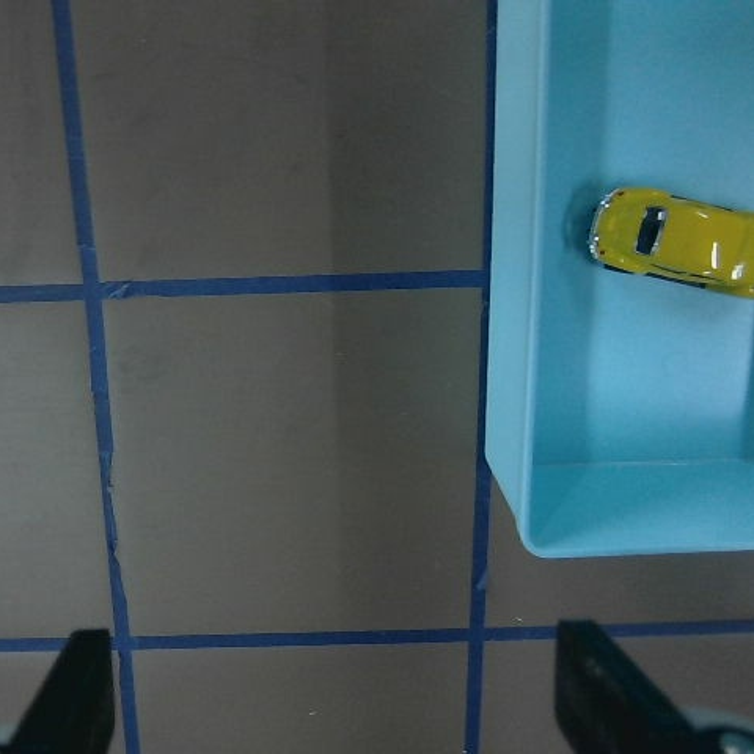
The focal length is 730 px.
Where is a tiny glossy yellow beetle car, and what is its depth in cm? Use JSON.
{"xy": [651, 231], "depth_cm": 39.3}
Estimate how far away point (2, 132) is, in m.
0.414
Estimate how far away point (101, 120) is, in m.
0.412
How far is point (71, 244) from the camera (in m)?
0.429
